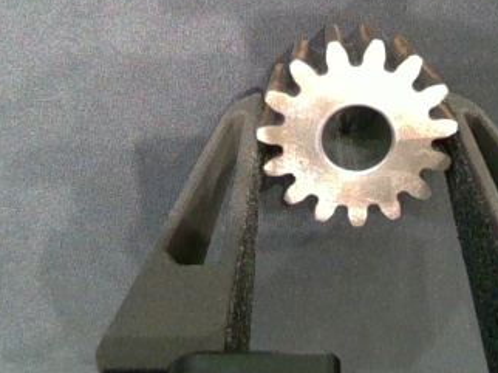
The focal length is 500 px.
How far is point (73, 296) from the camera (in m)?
0.153
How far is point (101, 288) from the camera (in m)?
0.151
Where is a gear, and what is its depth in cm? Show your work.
Location: (351, 93)
Endpoints: (341, 204), (377, 39)
Apparent size = √((377 − 341)² + (204 − 39)²) = 169 px
Actual size ≈ 3.5 cm
Distance = focal length × actual size / apparent size = 500 × 3.5 / 169 = 10.4 cm
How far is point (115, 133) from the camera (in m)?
0.133
